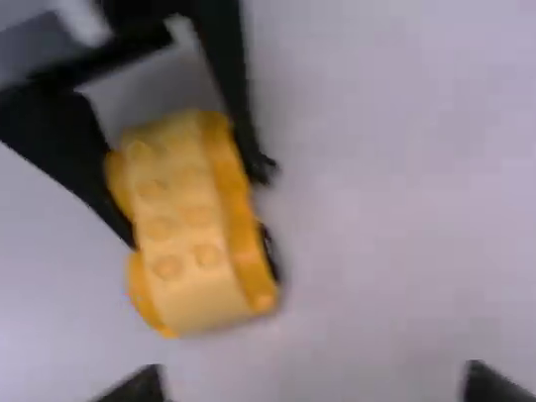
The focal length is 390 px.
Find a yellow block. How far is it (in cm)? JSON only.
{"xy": [197, 272], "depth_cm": 14.3}
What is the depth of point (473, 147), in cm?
18.6
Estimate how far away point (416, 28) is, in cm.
19.9
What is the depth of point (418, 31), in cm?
19.9
